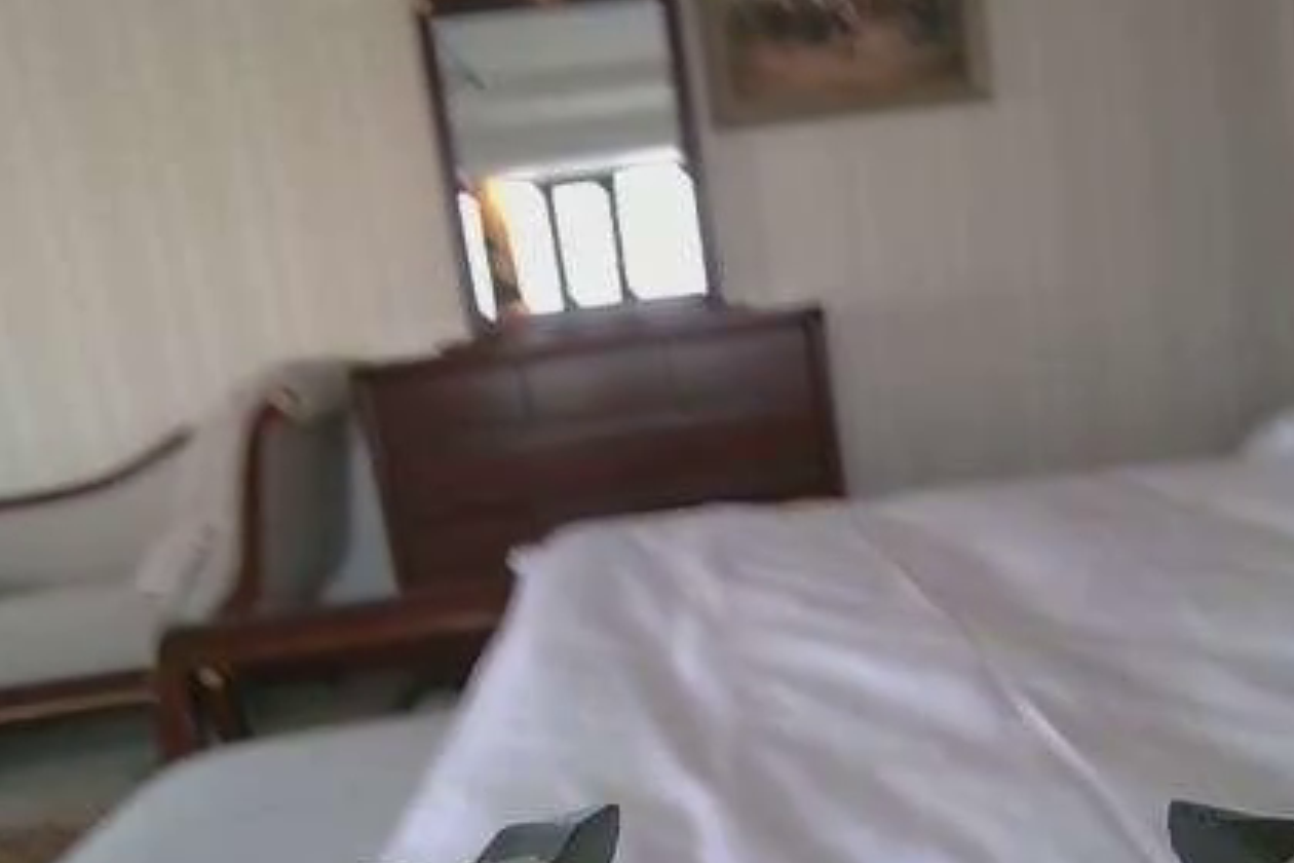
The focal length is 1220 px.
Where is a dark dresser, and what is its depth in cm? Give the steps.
Location: (534, 426)
Opposite edges: (380, 482), (826, 374)
Size in the image = sqrt((826 - 380)^2 + (482 - 374)^2) = 459 px
True size ≈ 114.3 cm
Depth = focal length * true size / size in the image = 1220 * 114.3 / 459 = 303.8 cm
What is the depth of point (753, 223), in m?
3.470
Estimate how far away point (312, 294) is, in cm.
334.0
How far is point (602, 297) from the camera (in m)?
3.426
